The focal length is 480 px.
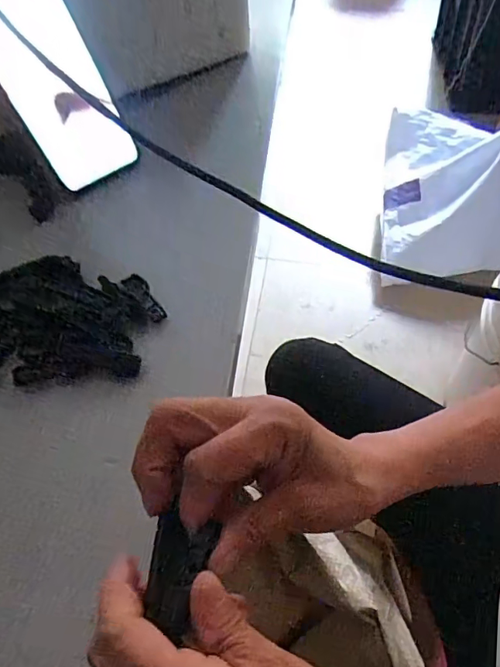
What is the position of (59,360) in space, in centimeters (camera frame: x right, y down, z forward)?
(-13.2, 2.8, 38.5)

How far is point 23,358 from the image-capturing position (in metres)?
0.387

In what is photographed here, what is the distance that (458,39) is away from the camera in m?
1.335

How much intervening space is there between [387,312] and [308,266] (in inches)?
8.61

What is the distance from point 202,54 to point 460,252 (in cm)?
74.0

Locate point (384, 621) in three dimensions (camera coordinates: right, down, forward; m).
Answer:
(0.126, 0.275, 0.393)

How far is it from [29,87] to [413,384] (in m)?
0.765

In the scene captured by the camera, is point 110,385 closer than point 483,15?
Yes

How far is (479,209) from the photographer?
1057 millimetres

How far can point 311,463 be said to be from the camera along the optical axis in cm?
21.4

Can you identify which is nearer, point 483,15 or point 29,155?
point 29,155

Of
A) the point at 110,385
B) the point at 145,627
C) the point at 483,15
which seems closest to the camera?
the point at 145,627

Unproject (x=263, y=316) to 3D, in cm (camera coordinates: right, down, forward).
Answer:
(4.4, -2.0, 111.3)

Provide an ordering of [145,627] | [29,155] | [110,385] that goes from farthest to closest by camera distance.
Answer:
[29,155] > [110,385] > [145,627]

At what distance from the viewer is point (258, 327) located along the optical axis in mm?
1100

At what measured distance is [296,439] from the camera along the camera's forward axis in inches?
8.33

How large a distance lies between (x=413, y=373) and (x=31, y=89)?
2.494ft

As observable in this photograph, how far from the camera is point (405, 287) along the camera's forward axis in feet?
3.476

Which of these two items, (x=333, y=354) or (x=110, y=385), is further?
(x=333, y=354)

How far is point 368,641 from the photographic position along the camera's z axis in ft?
1.212

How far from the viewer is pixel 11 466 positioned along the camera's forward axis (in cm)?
35.0

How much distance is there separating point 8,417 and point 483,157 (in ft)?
3.541

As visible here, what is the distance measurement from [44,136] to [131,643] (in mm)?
414
